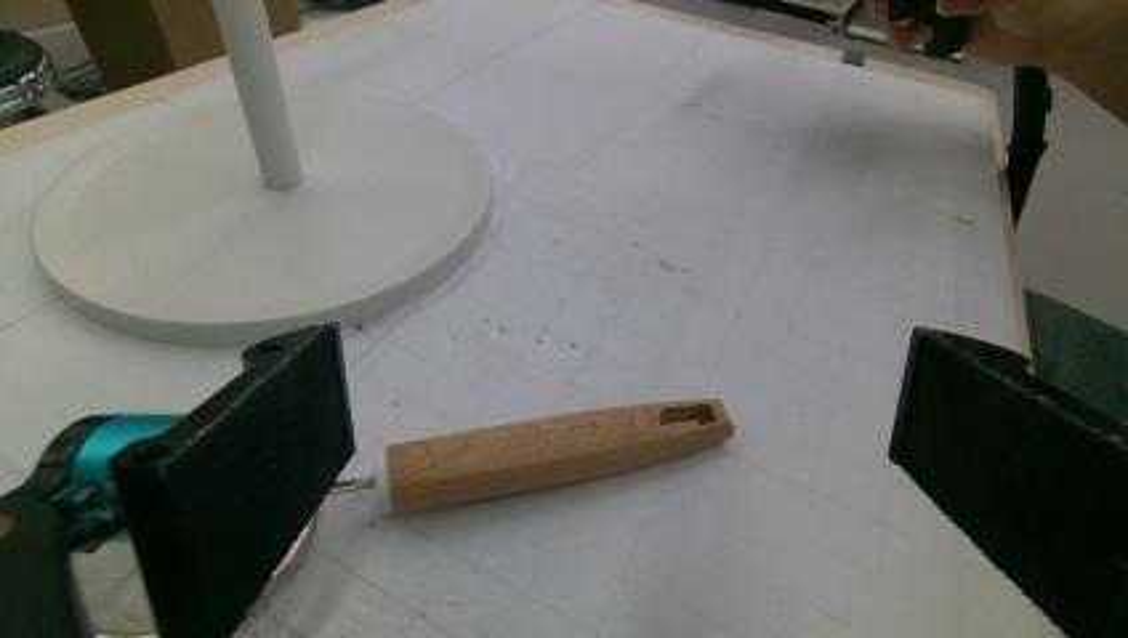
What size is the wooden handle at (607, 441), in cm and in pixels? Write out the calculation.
Actual size ≈ 11.8 cm
Endpoints: (390, 480), (731, 420)
Apparent size = √((731 - 390)² + (480 - 420)²) = 346 px
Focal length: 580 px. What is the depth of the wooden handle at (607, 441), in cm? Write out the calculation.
Depth = focal length × actual size / apparent size = 580 × 11.8 / 346 = 19.8 cm
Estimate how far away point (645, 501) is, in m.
0.20
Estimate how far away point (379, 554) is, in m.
0.17
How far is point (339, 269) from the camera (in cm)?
24.8
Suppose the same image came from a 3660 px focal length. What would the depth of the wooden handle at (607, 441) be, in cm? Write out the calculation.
Depth = focal length × actual size / apparent size = 3660 × 11.8 / 346 = 124.8 cm
